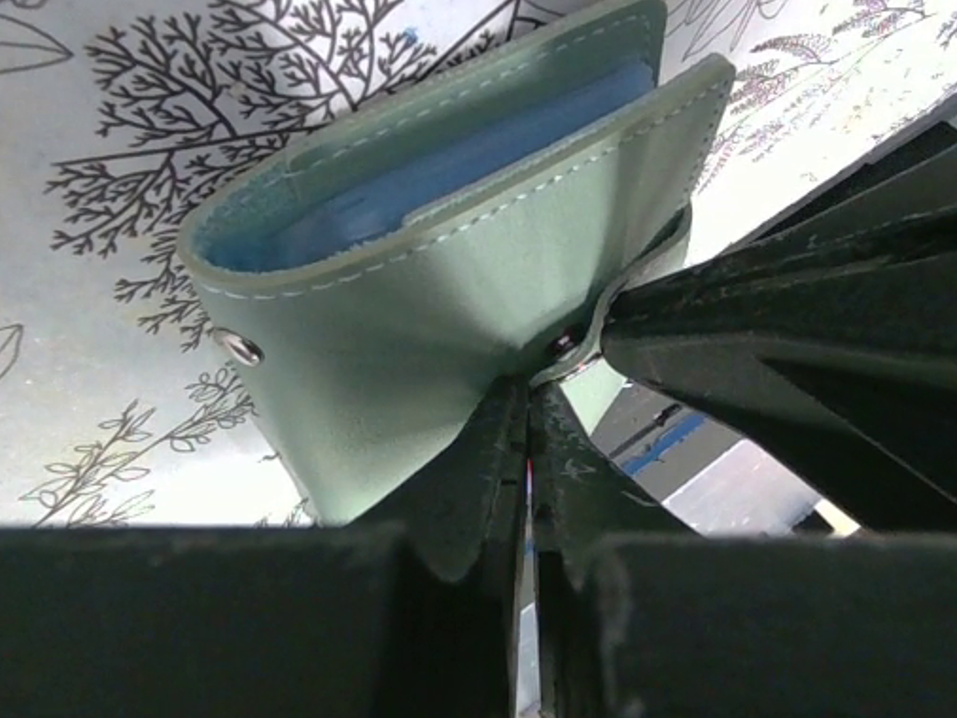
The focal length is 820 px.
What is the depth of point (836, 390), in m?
0.11
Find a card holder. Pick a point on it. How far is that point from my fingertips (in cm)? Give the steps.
Where the fingertips would meet: at (525, 391), depth: about 14.9 cm
Card holder: at (396, 259), depth: about 9.8 cm
Ahead = object depth - fingertip depth = 9.8 - 14.9 = -5.1 cm
Right of the fingertips: about -1.5 cm
Down from the fingertips: about -2.2 cm
Distance = sqrt(ahead^2 + right^2 + down^2) = sqrt((-5.1)^2 + (-1.5)^2 + (-2.2)^2) = 5.8 cm
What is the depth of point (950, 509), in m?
0.12
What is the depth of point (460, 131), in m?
0.11
